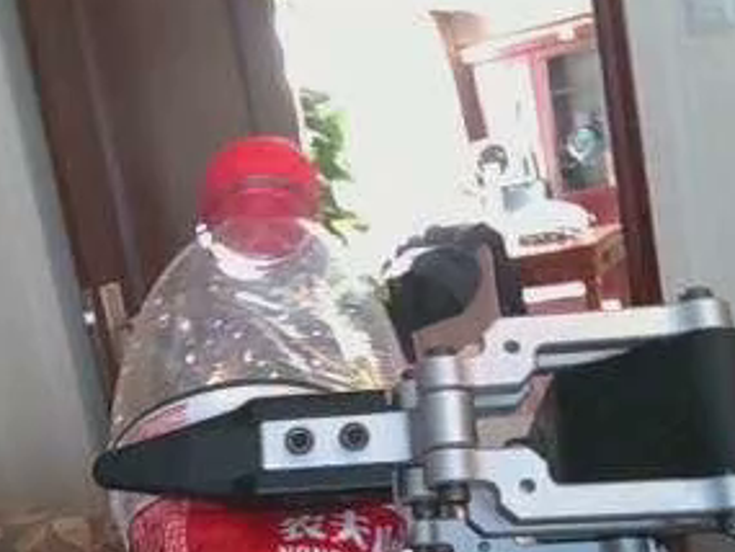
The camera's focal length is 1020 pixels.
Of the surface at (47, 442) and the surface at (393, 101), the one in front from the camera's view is the surface at (47, 442).
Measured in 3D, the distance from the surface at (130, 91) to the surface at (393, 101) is 3 feet.
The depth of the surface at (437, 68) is 10 feet.
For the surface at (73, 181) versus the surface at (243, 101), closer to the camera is the surface at (73, 181).
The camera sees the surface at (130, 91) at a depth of 7 feet.
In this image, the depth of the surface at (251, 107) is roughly 8 feet.
